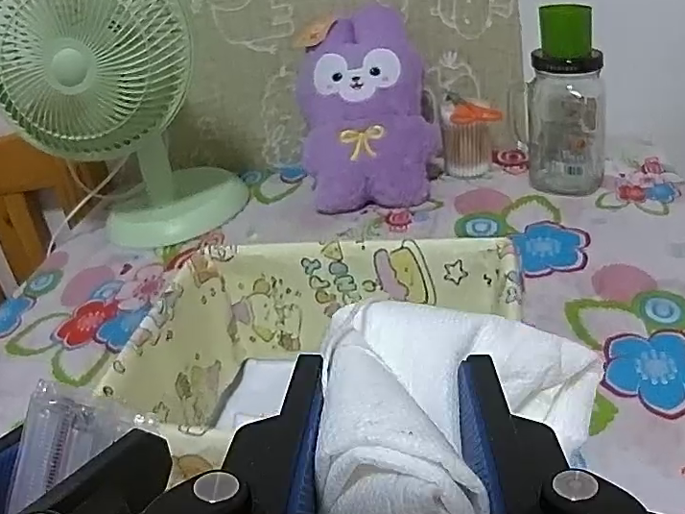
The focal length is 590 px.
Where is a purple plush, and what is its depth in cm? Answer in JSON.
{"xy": [367, 149], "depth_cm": 57.7}
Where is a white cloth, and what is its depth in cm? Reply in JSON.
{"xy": [399, 500], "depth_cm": 8.1}
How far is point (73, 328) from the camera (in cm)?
46.5
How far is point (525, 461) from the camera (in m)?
0.09
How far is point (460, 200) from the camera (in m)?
0.60
